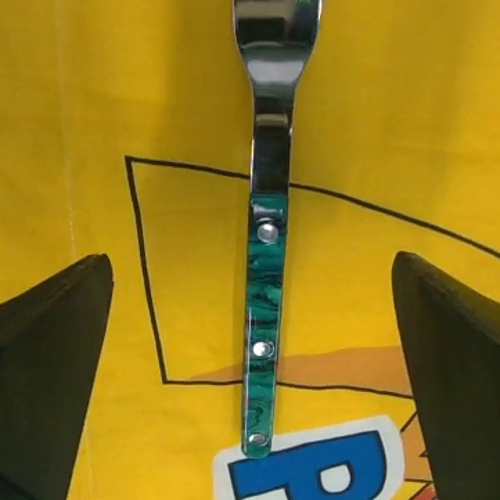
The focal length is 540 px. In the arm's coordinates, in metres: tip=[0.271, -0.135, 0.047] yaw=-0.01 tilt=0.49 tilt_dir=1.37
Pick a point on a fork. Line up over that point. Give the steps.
Fork: at (277, 7)
Spot straight below the gripper: (243, 232)
Error right in the picture ≈ 0.010 m
Error up in the picture ≈ 0.066 m
Picture right, in the arm's axes = (cos(yaw), sin(yaw)) = (cos(-0.01), sin(-0.01)) = (1.000, -0.010)
Picture up, in the arm's axes = (-sin(yaw), cos(yaw)) = (0.010, 1.000)
Move = error right × picture right + error up × picture up = 0.010 × (1.000, -0.010) + 0.066 × (0.010, 1.000) = (0.011, 0.066) m
Target = tip + move = (0.271, -0.135) + (0.011, 0.066) = (0.282, -0.069) m
Length of the move = √(0.011² + 0.066²) = 0.067 m
Already lined up (within 0.02 m)? 0.067 ≥ 0.02, so no
